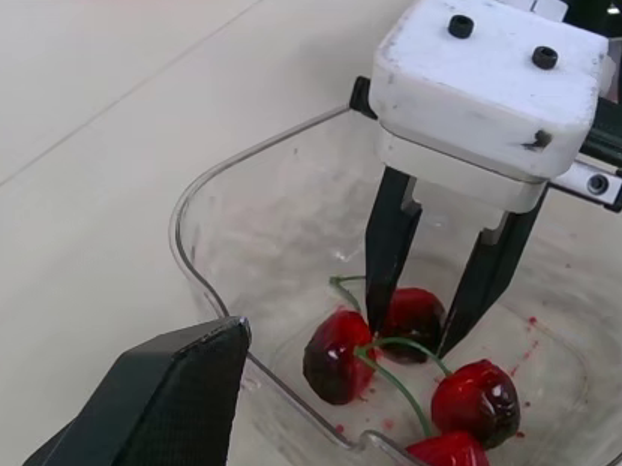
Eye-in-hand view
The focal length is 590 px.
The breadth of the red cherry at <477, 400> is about 3.0 centimetres.
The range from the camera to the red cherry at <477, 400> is 19.7 centimetres.
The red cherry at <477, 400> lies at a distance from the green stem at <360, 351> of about 4.4 centimetres.
